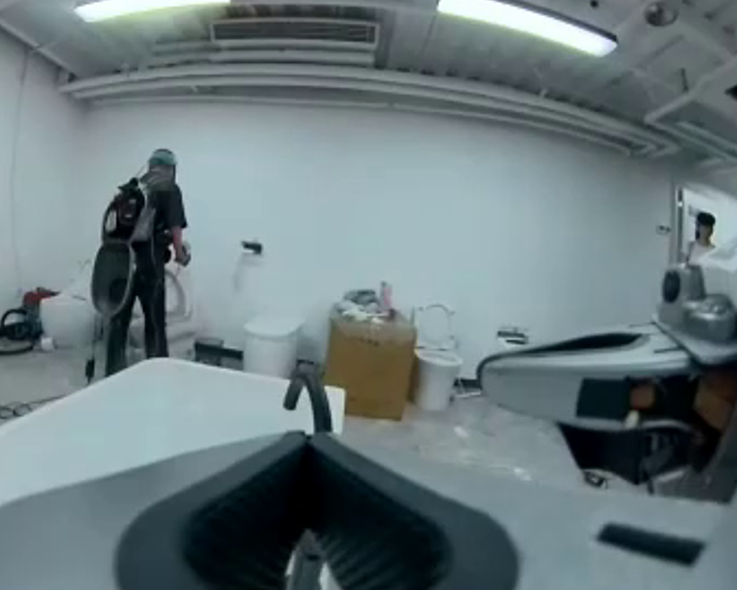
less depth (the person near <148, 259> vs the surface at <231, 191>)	The person near <148, 259>
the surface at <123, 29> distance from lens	1.82 metres
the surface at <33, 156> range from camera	1.96 metres
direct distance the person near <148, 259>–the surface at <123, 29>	2.19 metres
